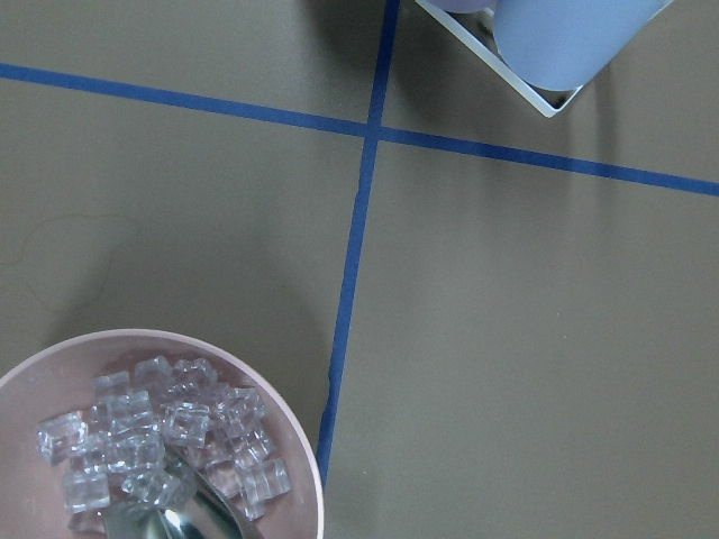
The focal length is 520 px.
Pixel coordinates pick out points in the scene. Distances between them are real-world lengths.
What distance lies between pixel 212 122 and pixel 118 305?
5.75 inches

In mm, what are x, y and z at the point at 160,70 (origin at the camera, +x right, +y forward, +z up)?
(-144, 371, 142)

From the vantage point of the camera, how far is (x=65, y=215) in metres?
0.36

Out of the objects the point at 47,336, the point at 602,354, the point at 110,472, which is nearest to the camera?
the point at 110,472

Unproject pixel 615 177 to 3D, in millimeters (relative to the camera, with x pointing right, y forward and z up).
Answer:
(191, 391, 68)

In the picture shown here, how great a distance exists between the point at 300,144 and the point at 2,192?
21.1 cm

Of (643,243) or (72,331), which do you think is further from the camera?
(643,243)

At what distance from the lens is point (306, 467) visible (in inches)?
11.63

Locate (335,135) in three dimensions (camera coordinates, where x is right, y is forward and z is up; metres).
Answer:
(-0.019, 0.378, 0.097)

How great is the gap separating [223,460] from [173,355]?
0.08 metres

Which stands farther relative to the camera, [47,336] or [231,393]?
[47,336]

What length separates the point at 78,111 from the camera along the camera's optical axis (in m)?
0.37

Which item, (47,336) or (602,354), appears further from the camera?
(602,354)

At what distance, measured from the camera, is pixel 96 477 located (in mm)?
322

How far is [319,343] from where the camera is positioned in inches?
14.74

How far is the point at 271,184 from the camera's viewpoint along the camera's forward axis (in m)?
0.38

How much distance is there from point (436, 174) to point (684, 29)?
0.739 ft

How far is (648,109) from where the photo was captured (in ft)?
1.29

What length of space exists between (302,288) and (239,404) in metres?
0.09

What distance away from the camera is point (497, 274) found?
0.38m

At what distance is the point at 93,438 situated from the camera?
32.3cm

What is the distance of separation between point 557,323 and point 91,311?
1.103 feet

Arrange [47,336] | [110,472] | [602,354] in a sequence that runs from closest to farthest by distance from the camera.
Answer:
[110,472] → [47,336] → [602,354]
